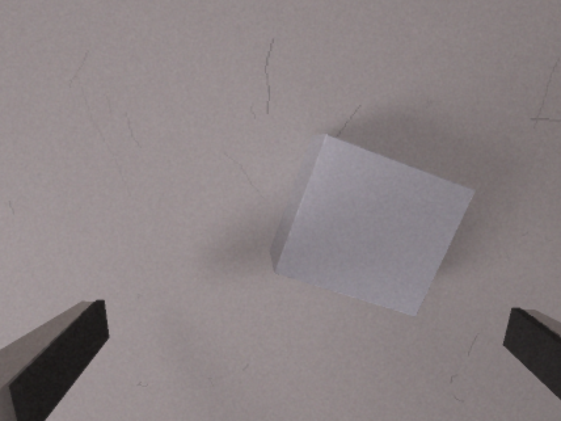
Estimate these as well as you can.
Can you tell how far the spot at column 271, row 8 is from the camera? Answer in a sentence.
Judging by eye, the spot at column 271, row 8 is 3.6 inches from the camera.
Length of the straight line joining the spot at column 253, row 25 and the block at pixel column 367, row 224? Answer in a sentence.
The block at pixel column 367, row 224 lies at a distance from the spot at column 253, row 25 of about 2.6 inches.
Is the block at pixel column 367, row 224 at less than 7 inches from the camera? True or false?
True
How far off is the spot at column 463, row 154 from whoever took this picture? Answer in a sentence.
The range from the camera to the spot at column 463, row 154 is 4.2 inches.
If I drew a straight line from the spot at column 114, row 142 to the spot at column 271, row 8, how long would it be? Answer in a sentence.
The distance of the spot at column 114, row 142 from the spot at column 271, row 8 is about 2.4 inches.
